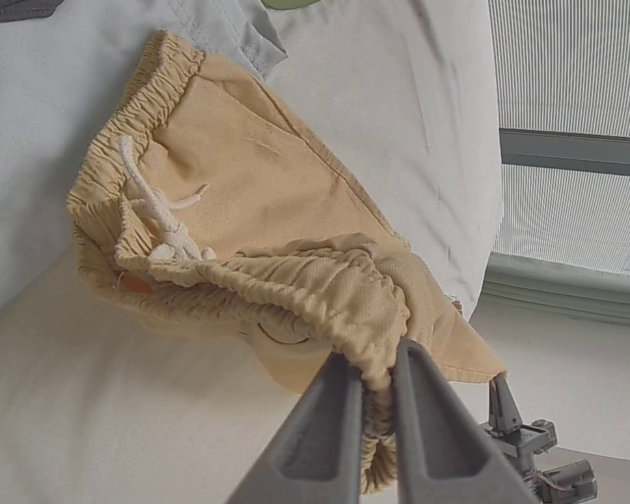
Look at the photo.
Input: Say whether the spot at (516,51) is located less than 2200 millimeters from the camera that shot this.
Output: yes
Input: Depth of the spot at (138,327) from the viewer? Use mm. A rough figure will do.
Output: approx. 264 millimeters
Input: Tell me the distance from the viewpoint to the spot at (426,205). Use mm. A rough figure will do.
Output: approx. 659 millimeters
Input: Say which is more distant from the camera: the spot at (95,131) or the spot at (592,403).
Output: the spot at (592,403)
